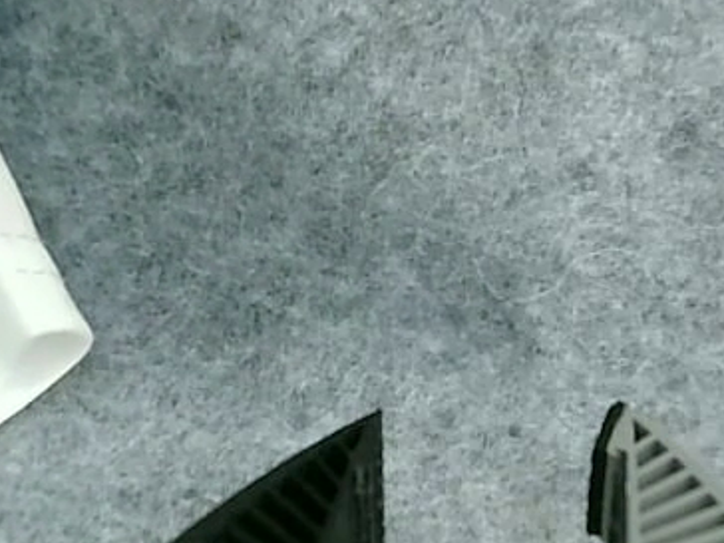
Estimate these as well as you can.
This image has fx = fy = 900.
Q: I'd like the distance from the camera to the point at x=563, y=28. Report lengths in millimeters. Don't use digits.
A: One hundred thirty millimetres
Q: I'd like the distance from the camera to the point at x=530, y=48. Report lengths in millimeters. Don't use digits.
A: One hundred thirty-one millimetres
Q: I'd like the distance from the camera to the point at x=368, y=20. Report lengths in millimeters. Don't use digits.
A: One hundred thirty millimetres
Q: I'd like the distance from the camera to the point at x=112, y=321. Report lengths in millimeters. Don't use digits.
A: One hundred thirty-six millimetres
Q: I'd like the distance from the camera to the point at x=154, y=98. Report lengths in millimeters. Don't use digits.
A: One hundred thirty-two millimetres
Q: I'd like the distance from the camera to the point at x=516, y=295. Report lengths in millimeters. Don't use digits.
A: One hundred thirty-four millimetres
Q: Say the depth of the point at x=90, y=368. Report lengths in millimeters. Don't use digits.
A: One hundred thirty-seven millimetres
